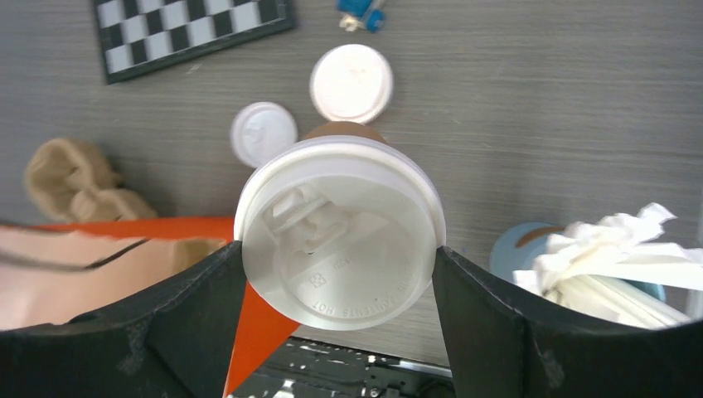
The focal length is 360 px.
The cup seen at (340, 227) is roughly 0.084 m across.
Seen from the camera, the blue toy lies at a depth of 0.458 m.
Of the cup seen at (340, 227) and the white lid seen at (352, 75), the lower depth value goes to the cup.
